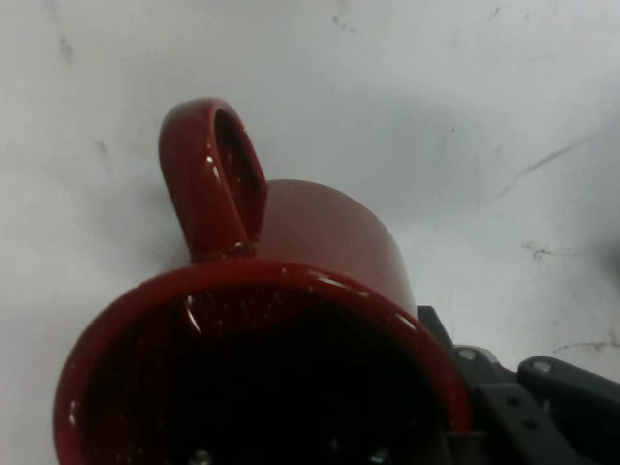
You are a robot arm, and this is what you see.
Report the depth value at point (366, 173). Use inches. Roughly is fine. ~10 in
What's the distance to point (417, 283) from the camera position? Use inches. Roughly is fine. ~10 in
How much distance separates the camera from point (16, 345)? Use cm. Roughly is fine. ~28 cm
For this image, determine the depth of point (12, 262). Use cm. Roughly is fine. ~28 cm
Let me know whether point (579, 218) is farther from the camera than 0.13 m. Yep
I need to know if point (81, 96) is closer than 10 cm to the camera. Nope
